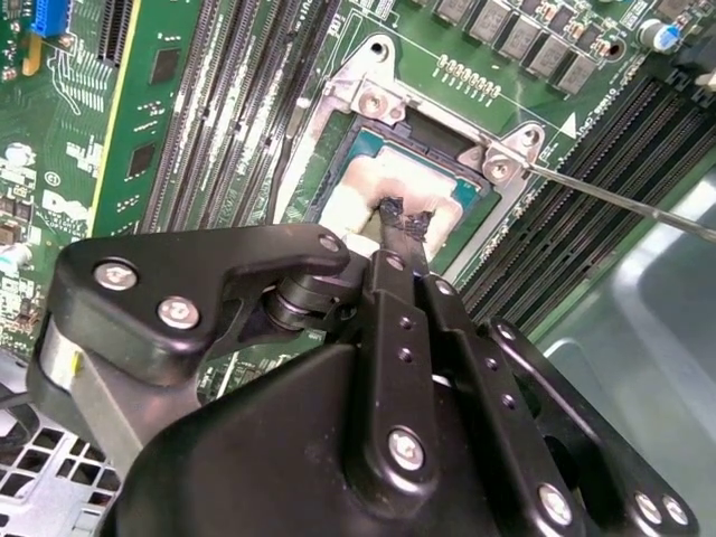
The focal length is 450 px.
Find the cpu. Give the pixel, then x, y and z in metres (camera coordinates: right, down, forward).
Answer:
(431, 179), at (0.025, -0.028, 0.146)

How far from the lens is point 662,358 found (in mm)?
144

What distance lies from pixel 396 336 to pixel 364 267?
0.040 m

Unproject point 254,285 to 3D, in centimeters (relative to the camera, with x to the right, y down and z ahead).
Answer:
(-2.2, 0.4, 9.8)

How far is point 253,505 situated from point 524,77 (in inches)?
5.27

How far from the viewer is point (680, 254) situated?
0.154m

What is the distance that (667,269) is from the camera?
0.513 feet

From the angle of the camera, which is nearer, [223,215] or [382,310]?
[382,310]

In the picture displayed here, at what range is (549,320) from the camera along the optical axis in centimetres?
18.6

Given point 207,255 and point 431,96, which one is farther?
point 431,96

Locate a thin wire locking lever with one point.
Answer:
[628,204]

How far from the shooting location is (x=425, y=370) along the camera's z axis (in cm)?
8.1

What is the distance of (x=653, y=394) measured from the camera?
0.142m

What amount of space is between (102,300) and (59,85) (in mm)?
109

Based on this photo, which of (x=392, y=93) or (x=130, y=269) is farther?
(x=392, y=93)

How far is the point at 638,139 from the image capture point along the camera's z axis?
140 millimetres

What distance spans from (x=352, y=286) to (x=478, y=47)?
0.080 metres

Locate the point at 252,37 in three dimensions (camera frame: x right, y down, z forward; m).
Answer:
(-0.030, -0.066, 0.127)

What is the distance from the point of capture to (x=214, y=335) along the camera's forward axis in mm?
72
